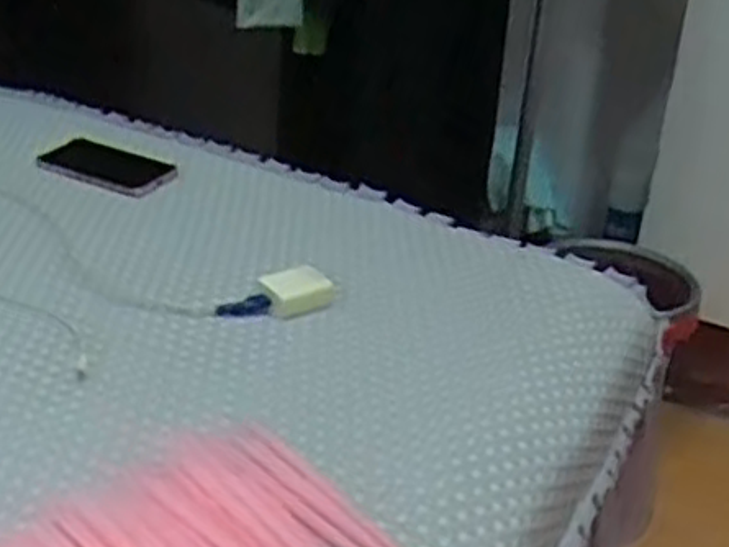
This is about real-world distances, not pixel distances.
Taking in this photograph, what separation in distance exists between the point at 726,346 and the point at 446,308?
0.858 metres

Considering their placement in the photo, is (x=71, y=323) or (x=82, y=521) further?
(x=71, y=323)

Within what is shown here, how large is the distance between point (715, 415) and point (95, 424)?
4.002 ft

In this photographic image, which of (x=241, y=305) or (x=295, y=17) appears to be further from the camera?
(x=295, y=17)

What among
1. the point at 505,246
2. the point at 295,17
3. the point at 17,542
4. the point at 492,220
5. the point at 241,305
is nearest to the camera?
the point at 17,542

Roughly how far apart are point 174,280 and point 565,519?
0.399 m

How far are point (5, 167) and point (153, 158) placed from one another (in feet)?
0.531

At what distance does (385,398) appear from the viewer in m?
0.752

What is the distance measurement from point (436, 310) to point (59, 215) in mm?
398

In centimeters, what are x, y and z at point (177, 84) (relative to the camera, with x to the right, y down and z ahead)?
(-25.1, -25.4, 130.3)

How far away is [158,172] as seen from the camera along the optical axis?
1099 millimetres

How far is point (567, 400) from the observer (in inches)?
31.36

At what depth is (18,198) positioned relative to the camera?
1.006 meters

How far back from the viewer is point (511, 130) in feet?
5.050

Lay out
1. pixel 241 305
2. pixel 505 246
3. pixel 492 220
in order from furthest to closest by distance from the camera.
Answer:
pixel 492 220
pixel 505 246
pixel 241 305

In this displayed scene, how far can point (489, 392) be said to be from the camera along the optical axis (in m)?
0.777

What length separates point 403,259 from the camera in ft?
3.202

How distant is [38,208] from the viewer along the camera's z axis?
98.9cm

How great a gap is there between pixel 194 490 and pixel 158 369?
17.1cm

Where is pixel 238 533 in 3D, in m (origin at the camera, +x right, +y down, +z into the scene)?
(-0.077, 0.159, 0.593)

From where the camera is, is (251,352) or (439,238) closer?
(251,352)

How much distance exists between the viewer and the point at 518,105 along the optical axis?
148.9 cm

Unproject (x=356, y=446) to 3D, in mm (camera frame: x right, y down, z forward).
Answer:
(-6, 124, 695)
